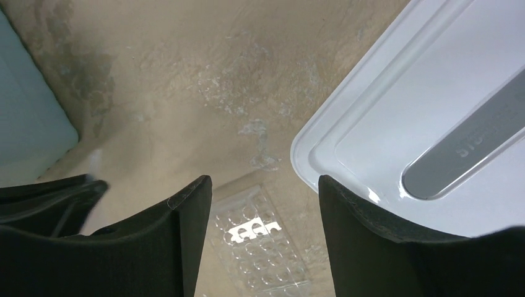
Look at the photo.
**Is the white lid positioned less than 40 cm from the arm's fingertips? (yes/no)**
Yes.

